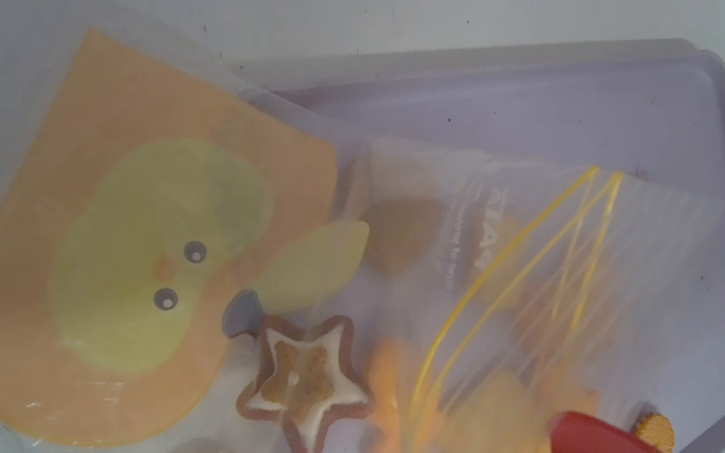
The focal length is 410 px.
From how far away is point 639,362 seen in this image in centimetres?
27.7

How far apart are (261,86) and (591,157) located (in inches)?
8.43

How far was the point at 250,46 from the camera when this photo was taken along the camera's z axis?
18.6 centimetres

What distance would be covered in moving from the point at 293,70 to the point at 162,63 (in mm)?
54

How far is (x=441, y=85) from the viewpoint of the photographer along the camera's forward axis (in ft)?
0.75

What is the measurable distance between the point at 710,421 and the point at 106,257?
1.379ft

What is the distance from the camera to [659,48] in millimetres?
314

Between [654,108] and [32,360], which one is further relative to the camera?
[654,108]

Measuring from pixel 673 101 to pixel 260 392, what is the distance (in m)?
0.35

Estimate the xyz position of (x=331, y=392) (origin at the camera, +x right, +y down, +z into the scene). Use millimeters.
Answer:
(-13, 69, 172)

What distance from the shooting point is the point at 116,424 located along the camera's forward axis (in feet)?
0.48

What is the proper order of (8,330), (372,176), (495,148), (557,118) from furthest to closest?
(557,118) → (495,148) → (372,176) → (8,330)

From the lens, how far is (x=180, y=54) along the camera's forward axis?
0.567ft

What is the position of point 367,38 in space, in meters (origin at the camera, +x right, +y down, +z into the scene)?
(0.003, -0.086, 0.211)

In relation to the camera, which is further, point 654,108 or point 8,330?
point 654,108

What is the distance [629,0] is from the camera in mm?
304

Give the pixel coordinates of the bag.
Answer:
(525, 244)

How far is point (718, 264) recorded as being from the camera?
32.2 cm
